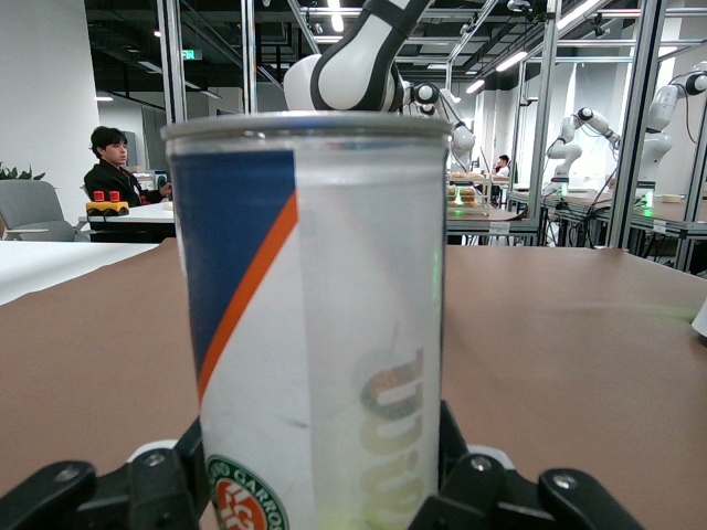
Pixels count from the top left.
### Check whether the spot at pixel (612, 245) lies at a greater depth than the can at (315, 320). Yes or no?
Yes

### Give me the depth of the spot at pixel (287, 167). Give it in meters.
0.081 m

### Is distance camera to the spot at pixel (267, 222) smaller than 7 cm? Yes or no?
No

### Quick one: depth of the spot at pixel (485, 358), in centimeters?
46.6 cm

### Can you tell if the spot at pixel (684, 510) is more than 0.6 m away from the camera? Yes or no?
No

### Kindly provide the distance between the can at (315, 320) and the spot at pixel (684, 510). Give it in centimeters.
30.2 cm

